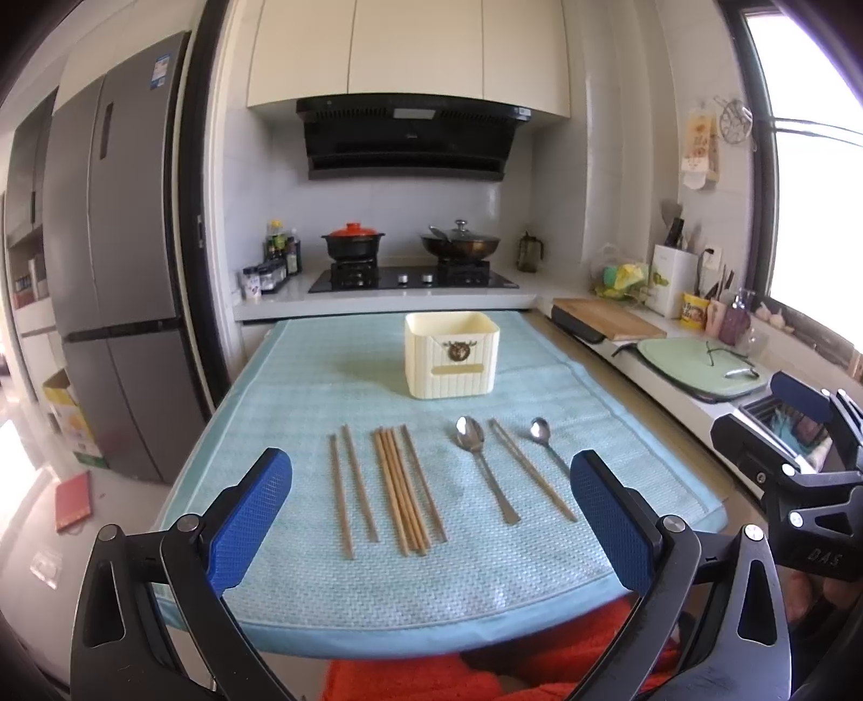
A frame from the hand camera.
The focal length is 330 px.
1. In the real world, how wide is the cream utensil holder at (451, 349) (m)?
I'd say 0.162 metres.
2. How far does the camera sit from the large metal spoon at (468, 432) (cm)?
About 48.7 centimetres from the camera.
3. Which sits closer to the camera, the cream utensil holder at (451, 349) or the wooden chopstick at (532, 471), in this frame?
The wooden chopstick.
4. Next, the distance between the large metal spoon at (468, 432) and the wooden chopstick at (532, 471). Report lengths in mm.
Best guess: 111 millimetres.
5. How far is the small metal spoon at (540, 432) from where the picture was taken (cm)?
48.9 centimetres or so.
